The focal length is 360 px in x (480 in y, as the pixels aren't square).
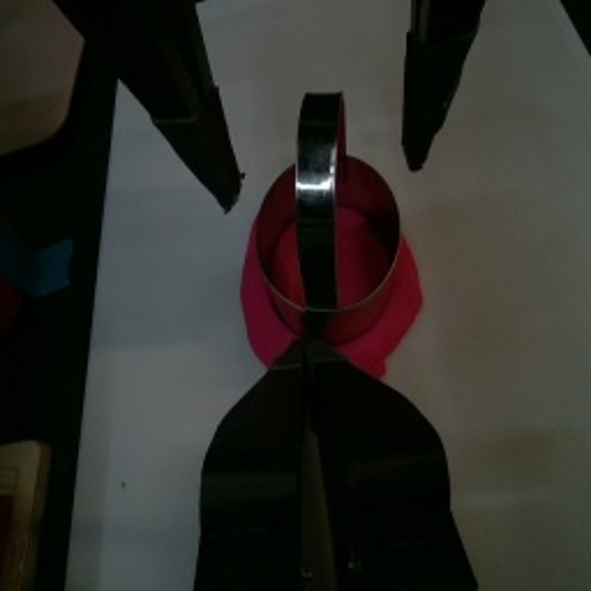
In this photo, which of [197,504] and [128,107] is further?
[128,107]

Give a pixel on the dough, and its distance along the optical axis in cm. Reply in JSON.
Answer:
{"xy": [388, 312], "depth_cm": 14.1}

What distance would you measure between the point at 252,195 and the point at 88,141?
0.364ft

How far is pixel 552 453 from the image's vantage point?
12.8 centimetres

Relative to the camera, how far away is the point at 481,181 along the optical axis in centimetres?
16.6

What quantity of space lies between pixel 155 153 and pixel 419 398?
6.53 inches

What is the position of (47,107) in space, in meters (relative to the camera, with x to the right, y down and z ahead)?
(-0.157, -0.090, 0.226)

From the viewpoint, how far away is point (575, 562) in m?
0.12

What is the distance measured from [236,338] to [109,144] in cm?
12.7

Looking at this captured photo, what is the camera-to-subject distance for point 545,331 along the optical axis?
14.1 centimetres

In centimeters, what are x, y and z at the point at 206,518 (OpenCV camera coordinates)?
(-1.7, 3.2, 7.0)

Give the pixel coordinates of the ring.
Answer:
[349, 289]

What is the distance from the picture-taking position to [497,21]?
19.5 centimetres

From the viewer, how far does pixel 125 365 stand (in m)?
0.16

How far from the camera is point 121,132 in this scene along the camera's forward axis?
0.21 m

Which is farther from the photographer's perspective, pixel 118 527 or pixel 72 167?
pixel 72 167

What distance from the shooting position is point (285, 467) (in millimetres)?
72

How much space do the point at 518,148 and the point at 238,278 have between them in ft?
0.46

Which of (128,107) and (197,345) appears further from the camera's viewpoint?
(128,107)
